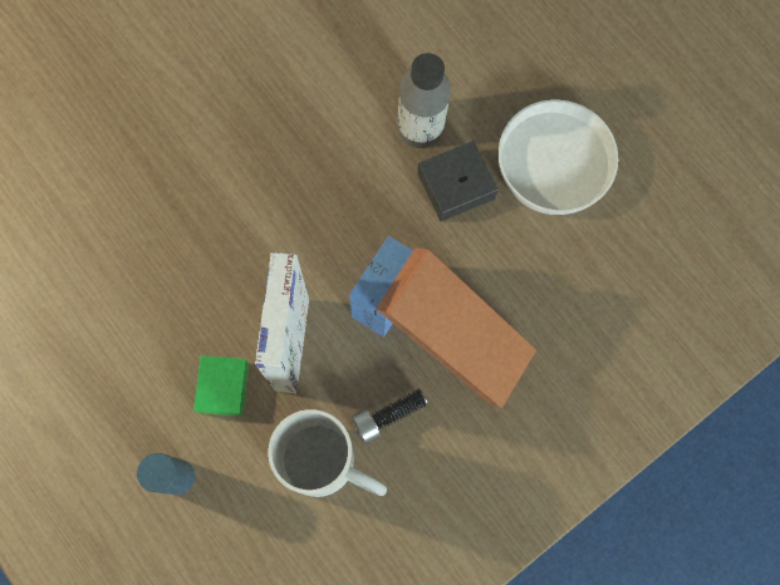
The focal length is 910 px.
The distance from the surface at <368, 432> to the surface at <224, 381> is 14.2cm.
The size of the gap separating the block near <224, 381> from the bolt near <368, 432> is 10.2cm.
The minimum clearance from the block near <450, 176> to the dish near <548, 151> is 1.2cm.
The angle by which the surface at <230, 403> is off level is 0°.
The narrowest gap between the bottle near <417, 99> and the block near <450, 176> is 2.1cm.
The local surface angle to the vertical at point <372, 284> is 90°.
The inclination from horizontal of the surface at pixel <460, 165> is 0°.
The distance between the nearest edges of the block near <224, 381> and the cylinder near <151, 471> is 4.5cm.
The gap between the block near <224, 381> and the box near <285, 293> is 2.8cm.
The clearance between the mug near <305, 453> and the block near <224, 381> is 4.8cm.
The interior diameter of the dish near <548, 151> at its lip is 11.6cm.
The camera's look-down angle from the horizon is 76°.
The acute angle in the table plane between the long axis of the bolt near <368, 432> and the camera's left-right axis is 28°.
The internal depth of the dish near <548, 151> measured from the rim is 1.7cm.
